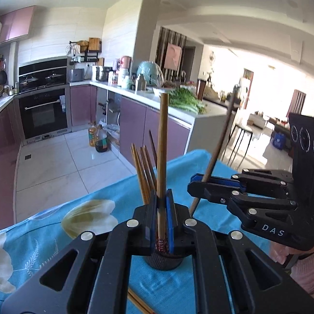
Please tell me the depth of the blue cloth at column 101, row 205 as seen from the camera. ~31.4 cm
What's the as-the-crow-flies distance from the blue cloth at column 101, row 205 to the black cup at column 163, row 262? ~19.4 cm
Range to point column 274, row 83? ~356.8 cm
is point column 146, row 240 closer than 10 cm to the camera
Yes or no? Yes
